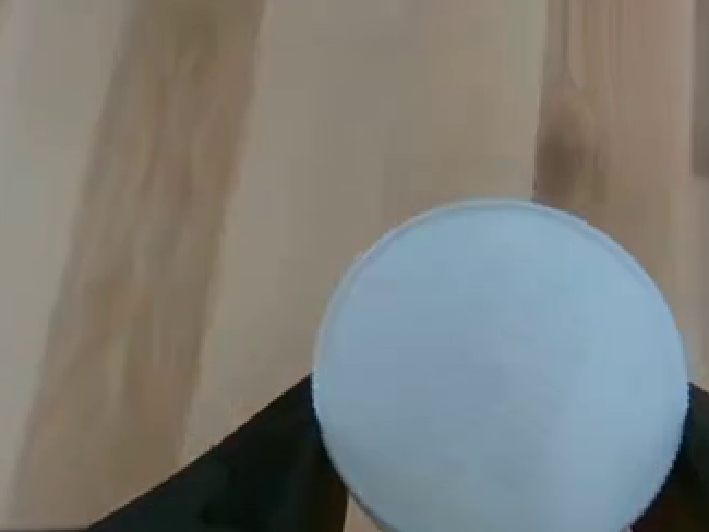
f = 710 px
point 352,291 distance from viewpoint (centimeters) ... 8.5
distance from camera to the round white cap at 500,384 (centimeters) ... 7.8
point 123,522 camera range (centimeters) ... 6.3
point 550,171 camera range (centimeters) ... 19.8
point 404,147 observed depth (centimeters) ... 20.7
